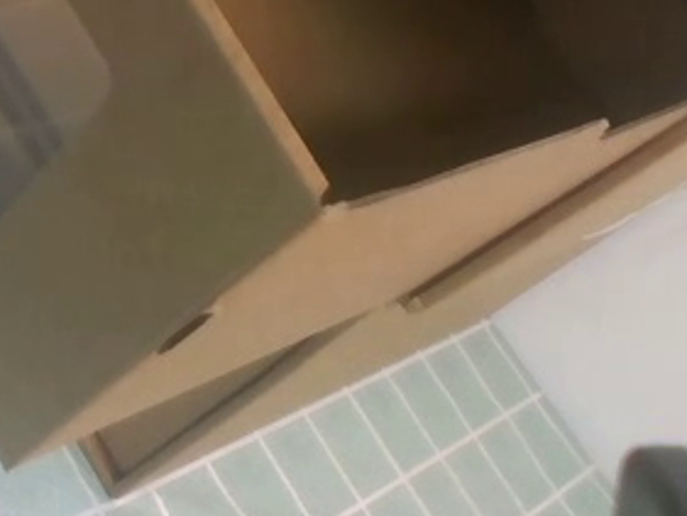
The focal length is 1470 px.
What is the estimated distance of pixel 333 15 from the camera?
537 millimetres

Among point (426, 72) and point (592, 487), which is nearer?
point (426, 72)

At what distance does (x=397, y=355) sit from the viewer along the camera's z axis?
2.439ft

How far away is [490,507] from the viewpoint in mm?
772

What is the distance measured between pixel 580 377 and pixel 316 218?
62.8 cm

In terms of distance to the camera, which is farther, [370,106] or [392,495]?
[392,495]

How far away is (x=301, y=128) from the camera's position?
48.8 cm

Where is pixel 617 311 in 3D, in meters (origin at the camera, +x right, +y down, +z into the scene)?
(0.155, 0.031, 0.874)

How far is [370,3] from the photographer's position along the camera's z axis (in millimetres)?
559

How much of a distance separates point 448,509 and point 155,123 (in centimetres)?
47.9

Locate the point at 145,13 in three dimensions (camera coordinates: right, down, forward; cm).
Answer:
(-3.9, -4.9, 29.1)

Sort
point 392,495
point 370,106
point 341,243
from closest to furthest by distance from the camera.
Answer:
point 341,243
point 370,106
point 392,495

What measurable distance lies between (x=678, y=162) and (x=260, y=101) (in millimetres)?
269

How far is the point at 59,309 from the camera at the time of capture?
0.329 m

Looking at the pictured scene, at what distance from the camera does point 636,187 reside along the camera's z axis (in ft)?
1.684

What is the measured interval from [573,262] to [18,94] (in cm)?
58.5

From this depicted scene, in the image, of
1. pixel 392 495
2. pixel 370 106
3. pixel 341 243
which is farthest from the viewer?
pixel 392 495

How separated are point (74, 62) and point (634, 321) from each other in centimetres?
60.3

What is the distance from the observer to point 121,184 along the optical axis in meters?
0.308

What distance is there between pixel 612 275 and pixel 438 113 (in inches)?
13.79

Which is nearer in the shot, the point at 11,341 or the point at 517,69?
the point at 11,341

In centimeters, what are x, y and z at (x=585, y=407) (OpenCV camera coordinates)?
(13.9, 8.7, 88.8)

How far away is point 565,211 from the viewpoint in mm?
477
